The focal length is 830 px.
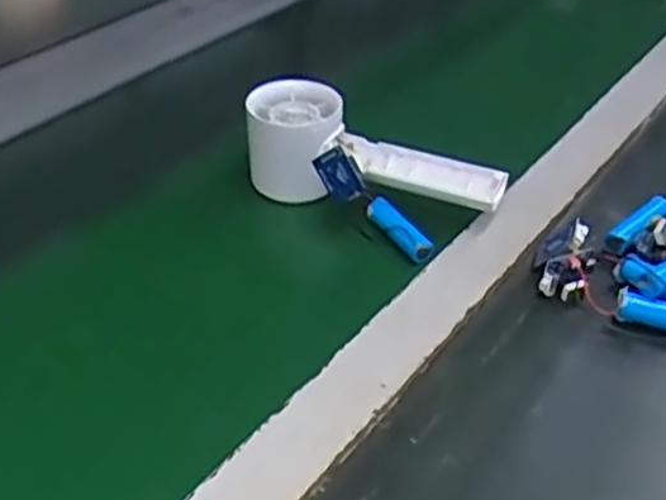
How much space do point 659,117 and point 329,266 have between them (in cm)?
27.4

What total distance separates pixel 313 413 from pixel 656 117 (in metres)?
0.369

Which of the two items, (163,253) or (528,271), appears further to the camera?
(163,253)

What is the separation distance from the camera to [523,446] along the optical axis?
360 mm

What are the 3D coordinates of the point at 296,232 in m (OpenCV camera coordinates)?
(-0.022, -0.011, 0.514)

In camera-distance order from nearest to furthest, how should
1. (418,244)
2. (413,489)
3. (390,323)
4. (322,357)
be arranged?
(413,489) < (390,323) < (418,244) < (322,357)

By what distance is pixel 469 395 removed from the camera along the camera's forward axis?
1.247ft

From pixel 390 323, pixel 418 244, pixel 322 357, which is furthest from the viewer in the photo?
pixel 322 357

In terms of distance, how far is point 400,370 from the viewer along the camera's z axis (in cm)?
39.0

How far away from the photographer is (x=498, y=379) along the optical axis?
0.391 metres

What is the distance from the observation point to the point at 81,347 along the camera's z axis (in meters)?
0.561

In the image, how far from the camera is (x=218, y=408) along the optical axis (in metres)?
0.549

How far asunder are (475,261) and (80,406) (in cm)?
28.1

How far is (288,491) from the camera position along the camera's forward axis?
33.7 cm

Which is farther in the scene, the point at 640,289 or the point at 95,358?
the point at 95,358

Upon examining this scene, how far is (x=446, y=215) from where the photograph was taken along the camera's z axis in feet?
1.562

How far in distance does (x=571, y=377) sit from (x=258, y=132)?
231mm

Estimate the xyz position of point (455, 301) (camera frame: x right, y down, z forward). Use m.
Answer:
(0.065, 0.028, 0.442)

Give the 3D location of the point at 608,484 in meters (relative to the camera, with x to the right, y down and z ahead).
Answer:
(0.115, 0.098, 0.345)

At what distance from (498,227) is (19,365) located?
33.3 cm

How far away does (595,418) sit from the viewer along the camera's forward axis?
0.373 m

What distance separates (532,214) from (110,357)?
0.289m

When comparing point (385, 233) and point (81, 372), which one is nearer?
point (385, 233)
